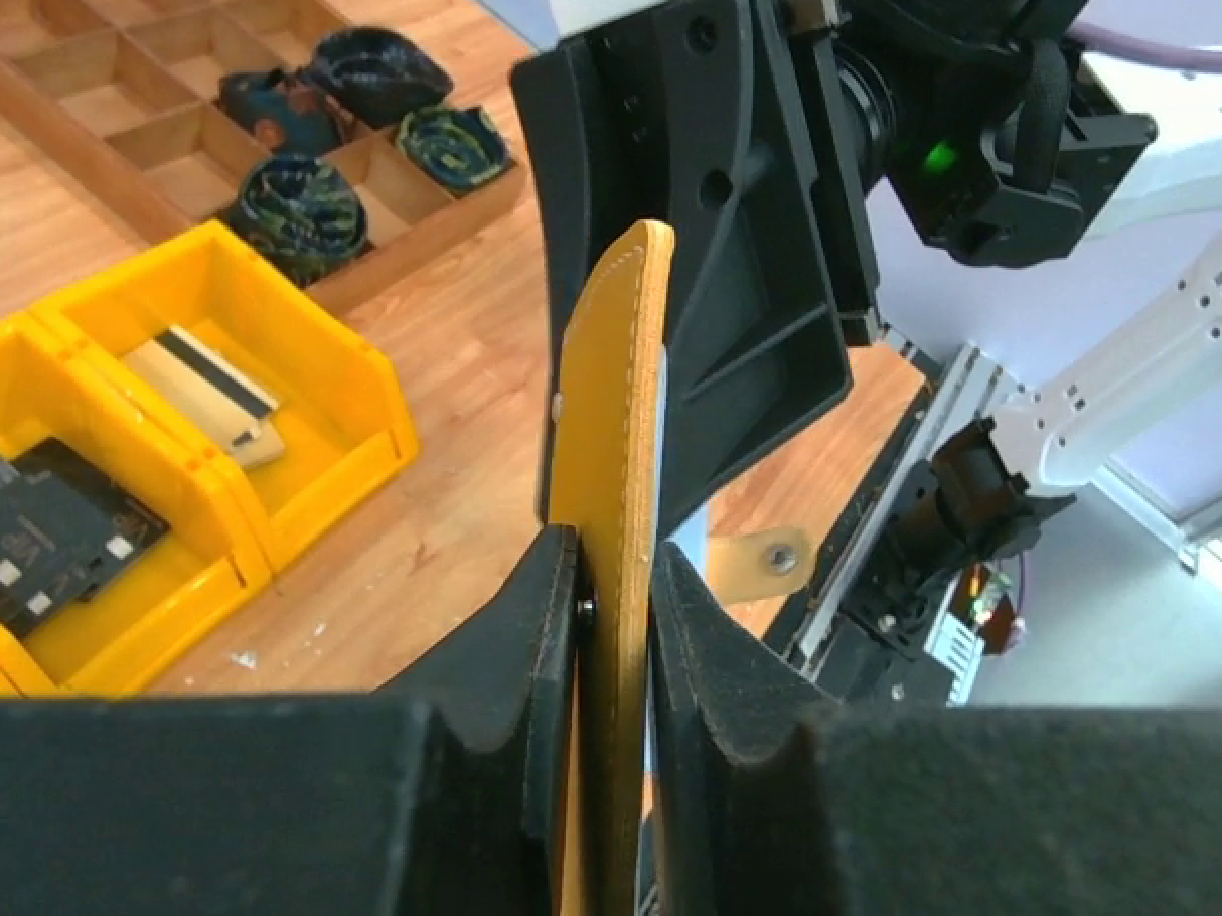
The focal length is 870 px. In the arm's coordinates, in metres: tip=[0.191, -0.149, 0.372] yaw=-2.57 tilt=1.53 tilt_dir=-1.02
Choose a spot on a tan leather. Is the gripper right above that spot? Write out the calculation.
Tan leather: pixel (611, 347)
Going straight down, the gripper lands at: (349, 900)
Offset right in the image ≈ -0.017 m (measured parallel to the ground, though from here the point appears right of the landing spot)
Offset up in the image ≈ 0.009 m
Image right, in the arm's axes = (cos(yaw), sin(yaw)) = (cos(-2.57), sin(-2.57)) = (-0.841, -0.541)
Image up, in the arm's axes = (-sin(yaw), cos(yaw)) = (0.541, -0.841)
Move = offset right × image right + offset up × image up = -0.017 × (-0.841, -0.541) + 0.009 × (0.541, -0.841) = (0.019, 0.002) m
Target = tip + move = (0.191, -0.149) + (0.019, 0.002) = (0.210, -0.147) m
Distance to move = √(0.019² + 0.002²) = 0.019 m
Lined up (within 0.02 m)? 0.019 < 0.02, so yes
